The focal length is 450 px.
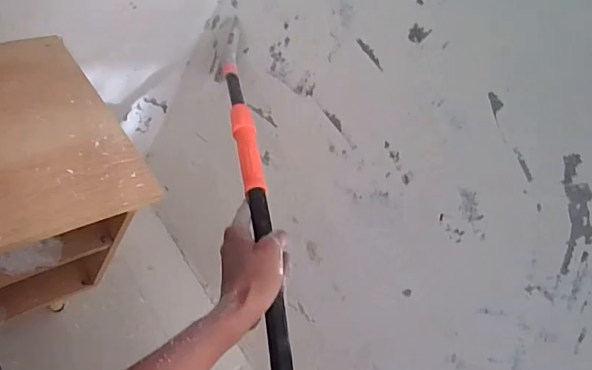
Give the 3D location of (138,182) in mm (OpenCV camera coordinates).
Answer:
(-164, -5, 456)

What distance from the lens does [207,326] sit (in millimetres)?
372

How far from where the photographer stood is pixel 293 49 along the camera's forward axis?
2.127 ft

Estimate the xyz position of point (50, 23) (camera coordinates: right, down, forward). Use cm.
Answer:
(-31.5, -24.3, 53.8)

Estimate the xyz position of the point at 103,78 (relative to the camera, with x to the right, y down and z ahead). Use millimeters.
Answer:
(-298, -186, 680)

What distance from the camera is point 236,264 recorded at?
1.423 feet

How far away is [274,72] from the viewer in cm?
67.6

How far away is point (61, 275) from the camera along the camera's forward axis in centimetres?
57.6

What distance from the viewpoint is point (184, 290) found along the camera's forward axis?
865 mm

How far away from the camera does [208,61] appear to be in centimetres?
75.4

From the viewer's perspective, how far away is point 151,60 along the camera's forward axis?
28.16 inches

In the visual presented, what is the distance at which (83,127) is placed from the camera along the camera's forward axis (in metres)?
0.465
